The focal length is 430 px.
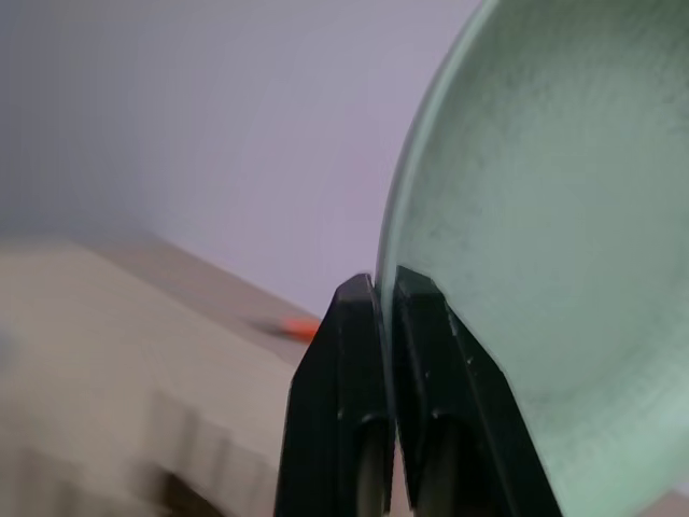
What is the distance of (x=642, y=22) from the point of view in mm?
109

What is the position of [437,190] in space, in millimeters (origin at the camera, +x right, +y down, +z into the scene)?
(23, -16, 101)

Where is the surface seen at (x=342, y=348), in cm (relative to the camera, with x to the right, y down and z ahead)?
(0.1, 1.4, 6.8)

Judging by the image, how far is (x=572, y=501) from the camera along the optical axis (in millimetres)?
136

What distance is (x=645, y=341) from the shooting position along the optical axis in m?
0.148

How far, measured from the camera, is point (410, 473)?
65mm

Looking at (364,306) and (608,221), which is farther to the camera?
(608,221)

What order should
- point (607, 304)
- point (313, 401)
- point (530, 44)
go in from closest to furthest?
point (313, 401), point (530, 44), point (607, 304)

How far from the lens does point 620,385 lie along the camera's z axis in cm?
14.7

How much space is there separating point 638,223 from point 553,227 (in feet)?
0.120

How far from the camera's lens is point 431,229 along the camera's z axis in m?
0.102

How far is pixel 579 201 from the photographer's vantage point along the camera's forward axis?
0.392ft

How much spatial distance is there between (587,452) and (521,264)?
7.8 cm

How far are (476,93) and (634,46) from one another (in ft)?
0.172

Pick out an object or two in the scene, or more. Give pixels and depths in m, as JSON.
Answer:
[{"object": "round pale mint green plate", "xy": [549, 280], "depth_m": 0.121}]

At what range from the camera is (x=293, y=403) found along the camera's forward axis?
0.063 meters

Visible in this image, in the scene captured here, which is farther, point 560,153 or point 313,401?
point 560,153
